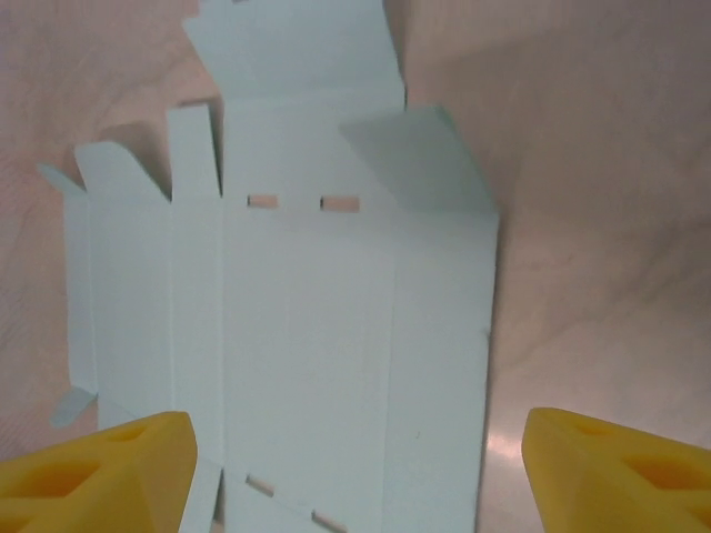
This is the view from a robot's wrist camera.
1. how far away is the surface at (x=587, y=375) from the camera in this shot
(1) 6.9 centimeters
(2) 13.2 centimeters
2
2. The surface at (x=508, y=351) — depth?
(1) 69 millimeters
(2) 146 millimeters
2
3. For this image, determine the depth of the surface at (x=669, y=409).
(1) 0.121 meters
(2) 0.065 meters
1
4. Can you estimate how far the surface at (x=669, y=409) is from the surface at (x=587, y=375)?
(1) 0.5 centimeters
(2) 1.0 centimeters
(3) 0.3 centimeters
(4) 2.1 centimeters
4
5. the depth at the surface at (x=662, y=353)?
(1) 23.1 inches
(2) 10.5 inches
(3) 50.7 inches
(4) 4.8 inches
4
